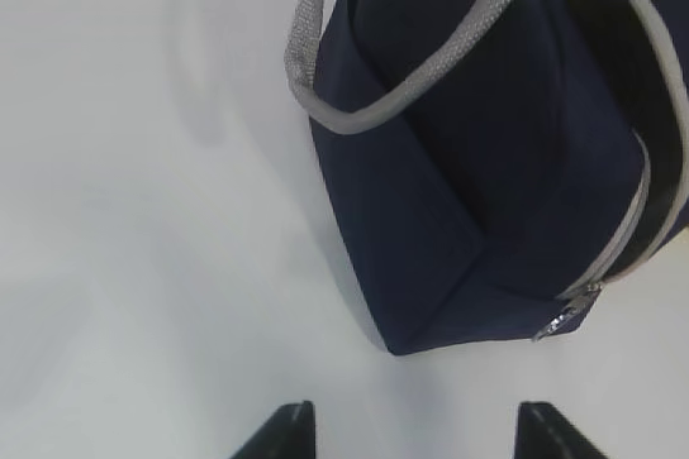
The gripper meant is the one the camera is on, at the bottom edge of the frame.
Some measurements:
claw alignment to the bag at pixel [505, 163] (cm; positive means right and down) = [+4.0, -2.4]
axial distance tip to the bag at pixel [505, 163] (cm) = 17.0
